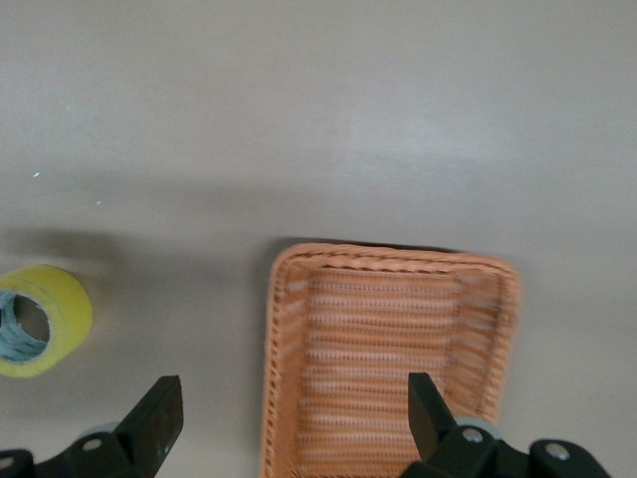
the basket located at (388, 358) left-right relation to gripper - Right.
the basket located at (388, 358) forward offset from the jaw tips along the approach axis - 27 centimetres.
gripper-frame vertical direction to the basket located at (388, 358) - Down.
